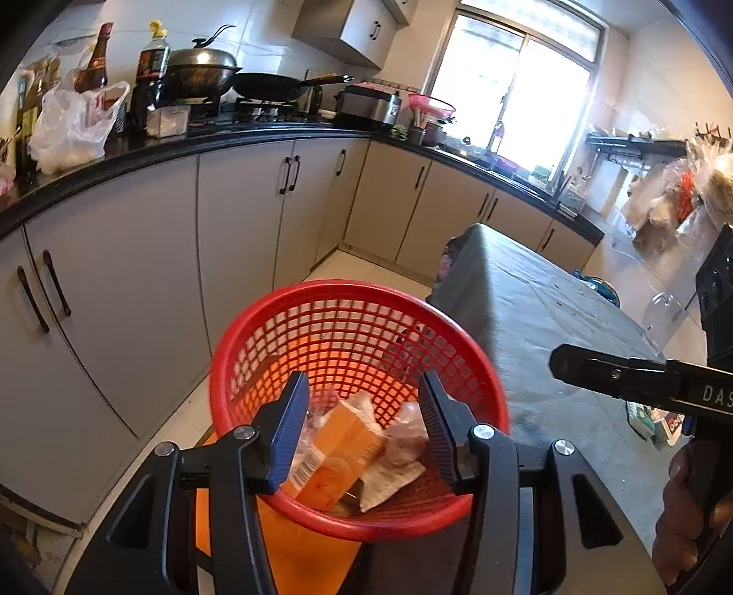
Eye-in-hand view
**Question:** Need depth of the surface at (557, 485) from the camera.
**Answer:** approximately 5.0 centimeters

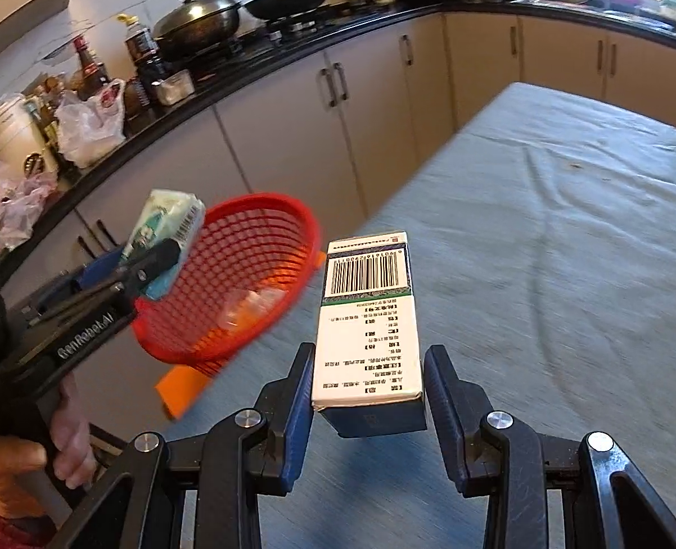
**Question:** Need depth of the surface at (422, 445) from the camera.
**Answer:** approximately 17.0 centimeters

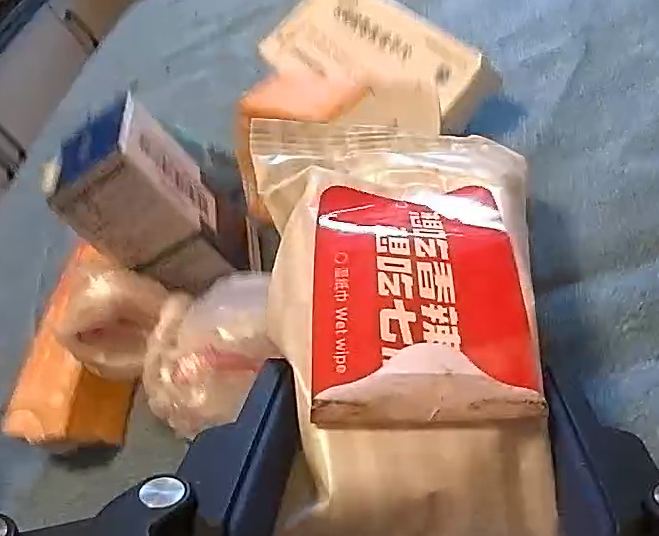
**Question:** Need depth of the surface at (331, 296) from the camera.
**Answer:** approximately 11.7 centimeters

